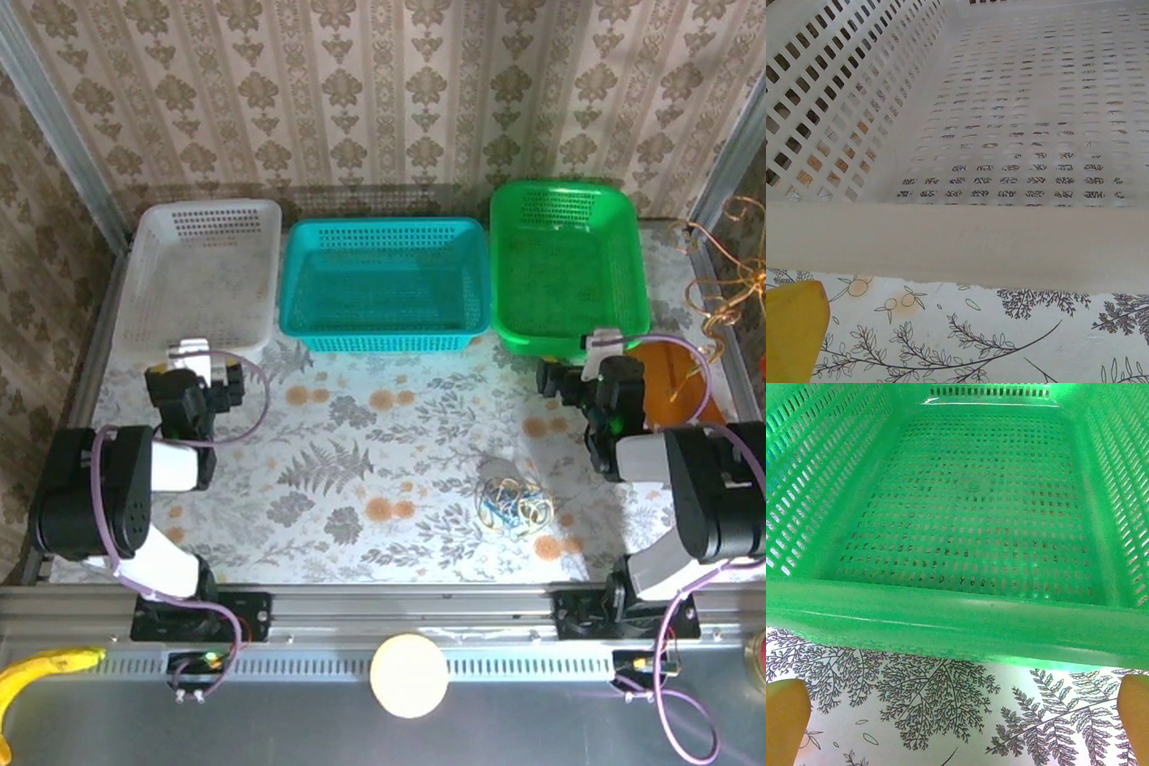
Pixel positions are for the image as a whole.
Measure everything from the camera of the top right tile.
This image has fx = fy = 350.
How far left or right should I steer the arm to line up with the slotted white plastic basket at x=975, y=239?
0.006 m left
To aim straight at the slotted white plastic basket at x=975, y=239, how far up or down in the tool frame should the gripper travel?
0.029 m up
